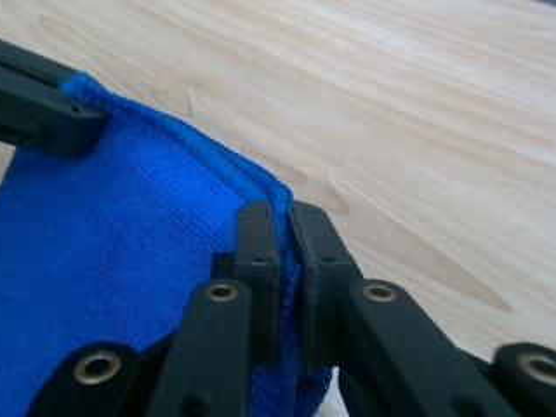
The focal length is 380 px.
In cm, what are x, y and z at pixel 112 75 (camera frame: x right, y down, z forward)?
(-10.1, -8.1, 22.1)

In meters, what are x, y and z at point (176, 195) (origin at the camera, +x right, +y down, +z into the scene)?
(-0.032, -0.004, 0.115)

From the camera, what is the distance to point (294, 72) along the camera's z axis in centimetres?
21.8

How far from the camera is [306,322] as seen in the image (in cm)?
7.8

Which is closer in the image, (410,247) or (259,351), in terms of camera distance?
(259,351)

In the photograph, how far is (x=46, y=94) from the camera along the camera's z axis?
4.35 inches

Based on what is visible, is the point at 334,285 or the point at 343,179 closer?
the point at 334,285

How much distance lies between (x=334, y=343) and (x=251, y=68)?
0.597 feet

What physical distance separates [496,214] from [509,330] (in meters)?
0.050

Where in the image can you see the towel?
(103, 261)

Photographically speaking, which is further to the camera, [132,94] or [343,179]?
[132,94]

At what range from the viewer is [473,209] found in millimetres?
174

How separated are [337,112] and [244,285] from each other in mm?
152

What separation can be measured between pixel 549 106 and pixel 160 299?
20.9 cm

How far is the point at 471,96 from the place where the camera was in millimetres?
206

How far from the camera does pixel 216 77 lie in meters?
0.218

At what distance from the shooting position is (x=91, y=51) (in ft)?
0.765

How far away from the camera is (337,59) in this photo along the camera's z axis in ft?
0.728
